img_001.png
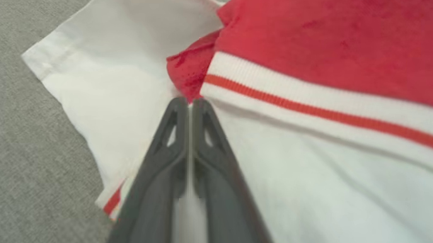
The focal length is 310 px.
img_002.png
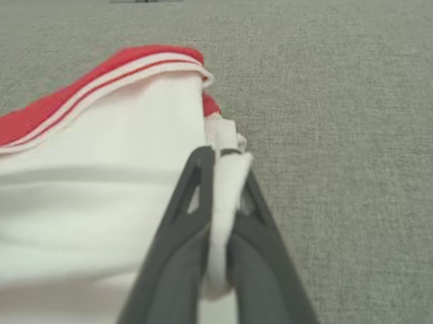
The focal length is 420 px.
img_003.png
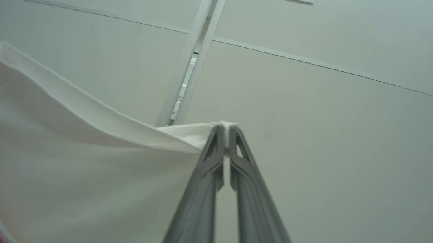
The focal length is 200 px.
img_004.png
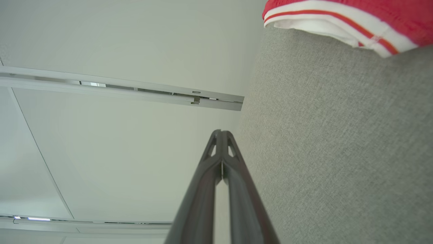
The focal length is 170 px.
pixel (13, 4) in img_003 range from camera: 81.1 centimeters
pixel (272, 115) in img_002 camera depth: 19.8 centimeters
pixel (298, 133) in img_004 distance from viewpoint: 20.1 centimeters
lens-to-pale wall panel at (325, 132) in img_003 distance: 67.0 centimeters
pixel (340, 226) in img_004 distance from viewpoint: 13.8 centimeters
